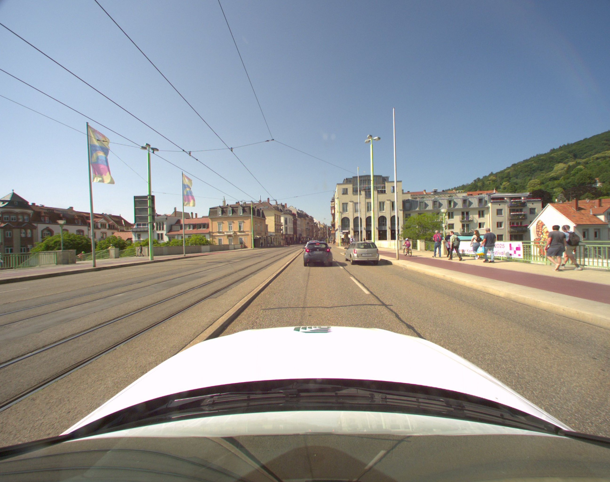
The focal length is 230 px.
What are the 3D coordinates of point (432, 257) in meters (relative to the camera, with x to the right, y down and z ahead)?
(8.47, 1.18, 15.73)

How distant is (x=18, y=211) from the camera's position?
57922mm

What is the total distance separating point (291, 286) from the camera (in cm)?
756

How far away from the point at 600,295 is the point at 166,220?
70806mm

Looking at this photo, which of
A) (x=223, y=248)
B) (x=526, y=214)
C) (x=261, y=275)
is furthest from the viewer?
(x=526, y=214)

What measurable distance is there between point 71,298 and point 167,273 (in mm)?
4766

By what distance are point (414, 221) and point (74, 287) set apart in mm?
45438

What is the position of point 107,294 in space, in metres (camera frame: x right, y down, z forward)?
(-6.09, 1.62, 6.90)

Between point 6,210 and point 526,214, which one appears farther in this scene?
point 6,210

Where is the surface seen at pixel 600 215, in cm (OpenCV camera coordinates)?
(4747, -389, 3724)

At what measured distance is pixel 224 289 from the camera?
709 centimetres

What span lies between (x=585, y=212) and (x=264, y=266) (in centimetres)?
5488

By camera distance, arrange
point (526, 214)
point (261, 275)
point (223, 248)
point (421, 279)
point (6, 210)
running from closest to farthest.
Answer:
point (421, 279) → point (261, 275) → point (223, 248) → point (526, 214) → point (6, 210)

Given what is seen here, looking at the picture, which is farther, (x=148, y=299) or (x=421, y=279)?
(x=421, y=279)

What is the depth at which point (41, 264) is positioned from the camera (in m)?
18.9

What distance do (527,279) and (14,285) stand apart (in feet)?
65.6

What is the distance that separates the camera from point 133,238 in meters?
61.5

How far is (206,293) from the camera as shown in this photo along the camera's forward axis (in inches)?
255

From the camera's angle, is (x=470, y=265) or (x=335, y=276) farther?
(x=470, y=265)

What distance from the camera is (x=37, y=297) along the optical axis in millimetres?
7198

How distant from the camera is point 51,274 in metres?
12.8

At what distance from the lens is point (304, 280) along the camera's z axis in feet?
28.2

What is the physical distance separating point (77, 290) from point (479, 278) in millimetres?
13291
